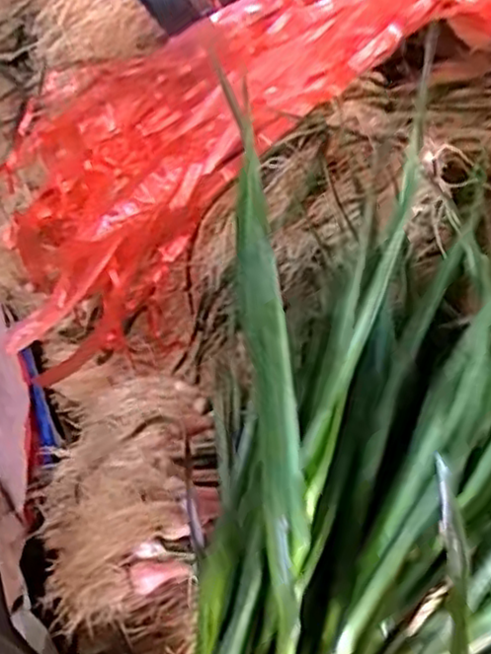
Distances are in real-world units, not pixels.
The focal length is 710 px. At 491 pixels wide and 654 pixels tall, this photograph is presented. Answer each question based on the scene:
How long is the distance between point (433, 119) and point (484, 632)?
16.47 inches

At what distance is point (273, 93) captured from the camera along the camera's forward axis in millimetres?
548

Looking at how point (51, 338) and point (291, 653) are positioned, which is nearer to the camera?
point (291, 653)

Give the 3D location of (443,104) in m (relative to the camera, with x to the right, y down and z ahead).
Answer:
(0.160, -0.181, 0.589)

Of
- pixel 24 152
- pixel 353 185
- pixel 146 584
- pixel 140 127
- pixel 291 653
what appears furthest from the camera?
pixel 24 152

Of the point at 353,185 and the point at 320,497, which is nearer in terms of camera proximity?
the point at 320,497

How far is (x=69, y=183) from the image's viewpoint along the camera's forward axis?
26.58 inches

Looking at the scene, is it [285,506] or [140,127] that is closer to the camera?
[285,506]

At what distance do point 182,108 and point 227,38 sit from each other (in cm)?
6.6

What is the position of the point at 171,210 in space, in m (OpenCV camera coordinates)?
(-0.061, -0.096, 0.594)

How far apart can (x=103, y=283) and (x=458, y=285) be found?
344 millimetres

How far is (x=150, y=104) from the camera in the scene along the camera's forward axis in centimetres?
64.0

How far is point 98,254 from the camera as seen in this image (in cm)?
64.1

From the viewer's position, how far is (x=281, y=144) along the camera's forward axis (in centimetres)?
54.5

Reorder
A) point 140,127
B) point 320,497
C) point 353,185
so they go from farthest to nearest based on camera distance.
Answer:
point 140,127
point 353,185
point 320,497

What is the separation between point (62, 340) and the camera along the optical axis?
808mm

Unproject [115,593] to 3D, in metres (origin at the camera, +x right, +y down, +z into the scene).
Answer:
(-0.078, 0.159, 0.418)

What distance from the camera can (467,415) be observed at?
37.2 centimetres

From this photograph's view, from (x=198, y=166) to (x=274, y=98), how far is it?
3.07 inches

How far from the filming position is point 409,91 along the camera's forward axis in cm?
58.5

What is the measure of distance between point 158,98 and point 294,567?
1.510 feet

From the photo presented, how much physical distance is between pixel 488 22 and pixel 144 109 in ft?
1.020

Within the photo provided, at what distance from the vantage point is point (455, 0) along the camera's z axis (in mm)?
610
